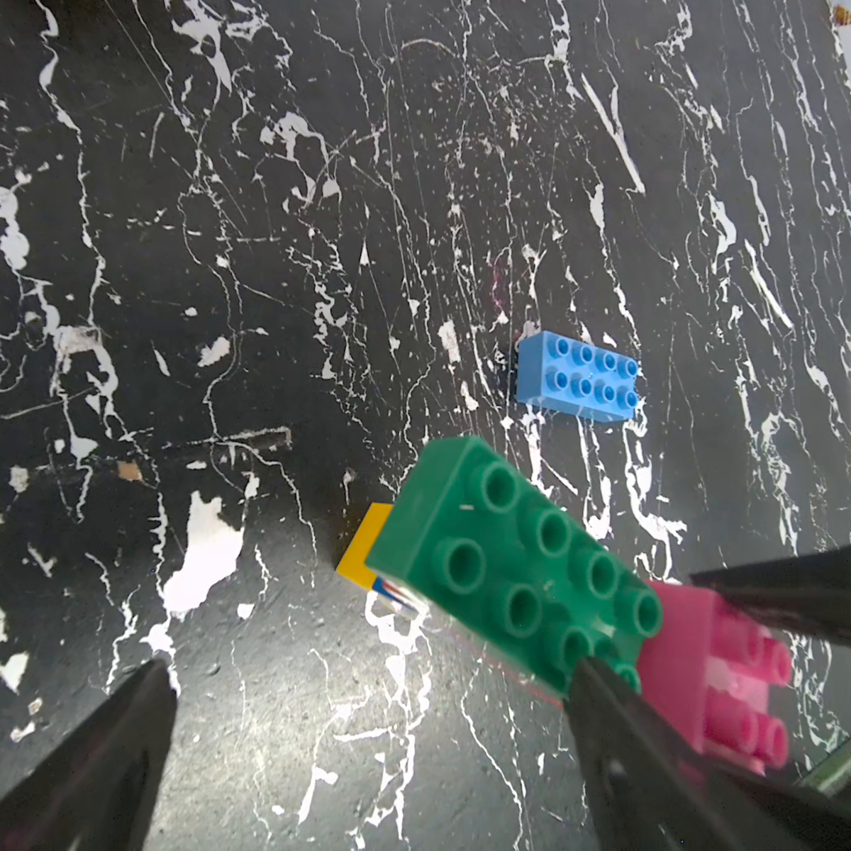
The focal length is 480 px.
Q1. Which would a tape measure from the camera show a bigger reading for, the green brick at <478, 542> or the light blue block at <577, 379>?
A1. the light blue block

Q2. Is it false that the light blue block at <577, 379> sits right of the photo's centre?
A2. no

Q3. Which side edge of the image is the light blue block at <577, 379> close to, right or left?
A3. right

